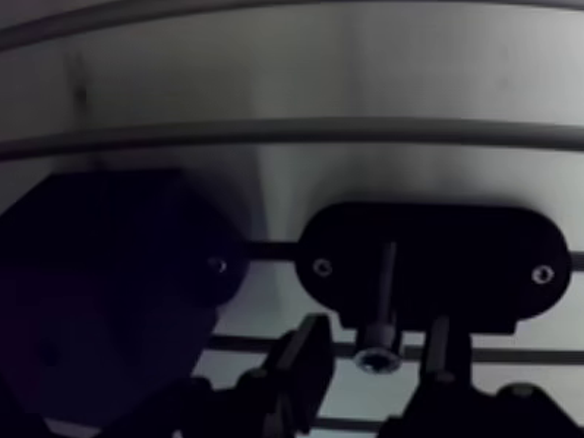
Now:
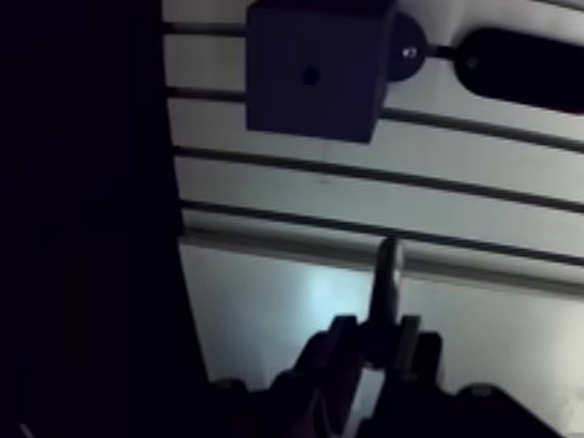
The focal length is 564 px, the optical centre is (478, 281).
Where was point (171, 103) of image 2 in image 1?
hidden
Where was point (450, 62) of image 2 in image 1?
[289, 265]
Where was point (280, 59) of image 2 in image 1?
[13, 329]
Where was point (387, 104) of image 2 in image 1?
[226, 329]
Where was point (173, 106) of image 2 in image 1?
hidden
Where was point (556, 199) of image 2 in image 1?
hidden
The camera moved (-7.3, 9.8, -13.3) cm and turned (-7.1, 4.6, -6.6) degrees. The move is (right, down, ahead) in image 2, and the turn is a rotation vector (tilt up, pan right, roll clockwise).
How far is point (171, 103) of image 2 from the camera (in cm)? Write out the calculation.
In image 1: hidden, so can't triangulate
Depth ≈ 35.1 cm
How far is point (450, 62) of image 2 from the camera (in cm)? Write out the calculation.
In image 1: (289, 265)
Lens distortion: too large to triangulate
Depth ≈ 34.3 cm
